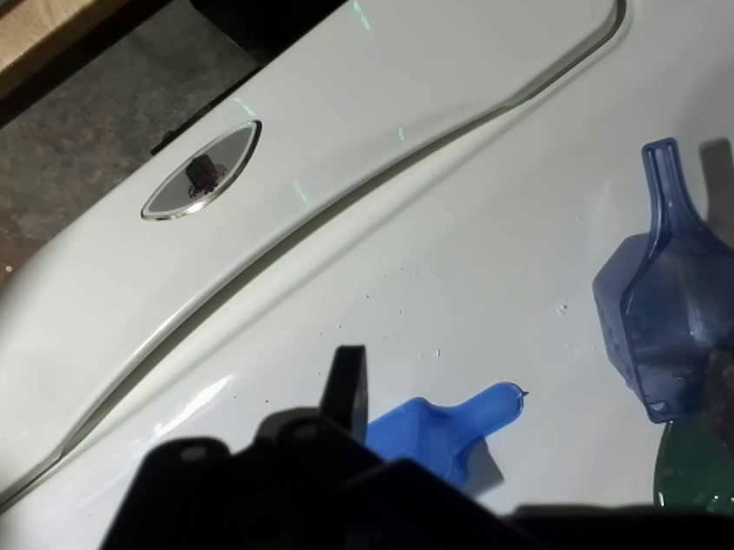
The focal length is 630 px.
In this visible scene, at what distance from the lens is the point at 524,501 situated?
37.5 cm

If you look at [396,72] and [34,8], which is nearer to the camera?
[396,72]

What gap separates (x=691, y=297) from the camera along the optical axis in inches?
11.34

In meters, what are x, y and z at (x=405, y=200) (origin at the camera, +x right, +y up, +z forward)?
(0.022, 0.042, 0.359)

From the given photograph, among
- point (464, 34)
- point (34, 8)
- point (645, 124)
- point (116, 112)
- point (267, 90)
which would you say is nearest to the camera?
point (645, 124)

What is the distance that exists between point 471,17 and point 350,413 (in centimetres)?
30.5

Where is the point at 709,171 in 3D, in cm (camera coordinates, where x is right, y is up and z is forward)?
(19.0, 5.8, 34.0)

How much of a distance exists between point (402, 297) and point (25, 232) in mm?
1113

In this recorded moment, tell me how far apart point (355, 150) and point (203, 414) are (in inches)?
7.00

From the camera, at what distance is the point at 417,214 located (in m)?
0.350

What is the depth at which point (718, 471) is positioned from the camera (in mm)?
348

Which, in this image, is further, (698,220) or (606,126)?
(606,126)

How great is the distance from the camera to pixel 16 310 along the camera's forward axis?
0.444 m

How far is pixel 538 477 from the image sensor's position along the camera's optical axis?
14.67 inches

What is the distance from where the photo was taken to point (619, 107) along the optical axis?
0.338 metres

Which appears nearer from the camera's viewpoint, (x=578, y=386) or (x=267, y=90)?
(x=578, y=386)

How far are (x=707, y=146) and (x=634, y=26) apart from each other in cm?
7.7

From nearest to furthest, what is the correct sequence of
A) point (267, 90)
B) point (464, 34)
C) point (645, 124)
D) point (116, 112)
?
point (645, 124), point (464, 34), point (267, 90), point (116, 112)

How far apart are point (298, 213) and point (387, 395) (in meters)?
0.120

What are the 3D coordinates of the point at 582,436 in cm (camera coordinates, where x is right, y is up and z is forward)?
(12.8, -9.6, 36.7)

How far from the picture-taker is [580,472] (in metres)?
0.371

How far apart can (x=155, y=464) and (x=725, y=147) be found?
1.123ft

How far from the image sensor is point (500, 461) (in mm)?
372
